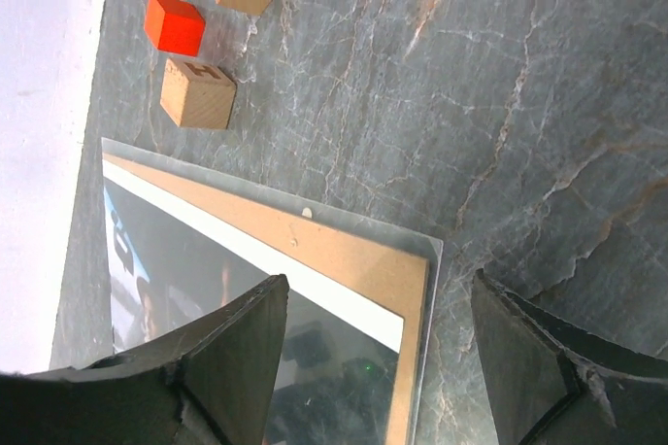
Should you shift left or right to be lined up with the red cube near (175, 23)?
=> Left
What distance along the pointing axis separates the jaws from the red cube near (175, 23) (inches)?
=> 7.0 in
